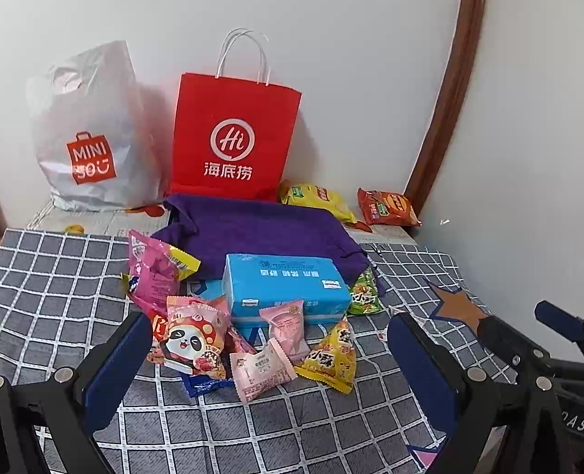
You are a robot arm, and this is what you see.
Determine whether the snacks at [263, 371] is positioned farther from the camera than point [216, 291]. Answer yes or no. no
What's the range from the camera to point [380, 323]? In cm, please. Around 40.3 cm.
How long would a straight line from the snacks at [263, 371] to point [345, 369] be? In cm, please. Somewhere around 9.1 cm.
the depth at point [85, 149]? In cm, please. Close to 38.8 cm.
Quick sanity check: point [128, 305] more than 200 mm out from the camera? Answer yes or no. yes
